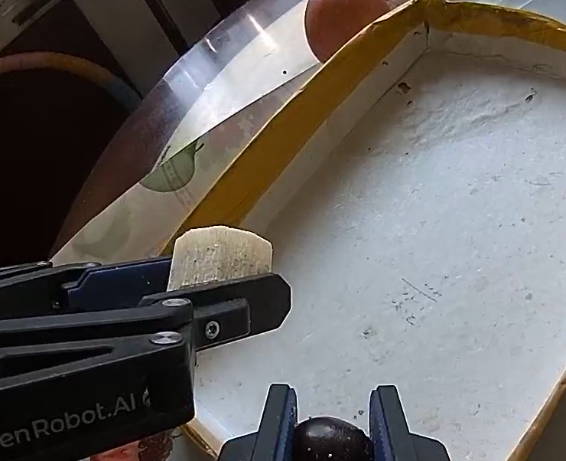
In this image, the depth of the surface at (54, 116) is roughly 115.3 cm.
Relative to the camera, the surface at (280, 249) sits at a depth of 26.4 cm.
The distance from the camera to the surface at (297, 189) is 28.5 cm.
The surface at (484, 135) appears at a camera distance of 25.5 cm.
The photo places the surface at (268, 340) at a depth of 23.2 cm.
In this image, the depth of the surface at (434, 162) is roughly 25.8 cm.
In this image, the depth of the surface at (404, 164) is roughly 26.6 cm.
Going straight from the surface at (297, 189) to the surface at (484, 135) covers 11.7 cm.
